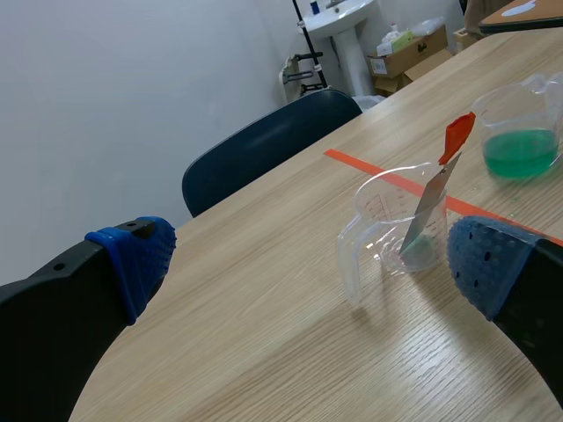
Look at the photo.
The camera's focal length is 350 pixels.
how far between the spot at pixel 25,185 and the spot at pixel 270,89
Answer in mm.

Looks like 1661 millimeters.

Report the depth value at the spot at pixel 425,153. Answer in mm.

Close to 538 millimeters.

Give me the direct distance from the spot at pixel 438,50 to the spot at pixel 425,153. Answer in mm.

Best guess: 2141 millimeters.

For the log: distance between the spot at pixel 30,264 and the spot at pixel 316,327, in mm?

approx 610 millimeters

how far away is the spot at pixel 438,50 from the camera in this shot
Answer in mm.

Depth: 2255 millimeters.

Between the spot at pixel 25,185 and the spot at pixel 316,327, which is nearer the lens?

The spot at pixel 316,327, by the look of it.

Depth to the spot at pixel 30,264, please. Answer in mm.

The camera is 667 millimeters from the spot at pixel 30,264.

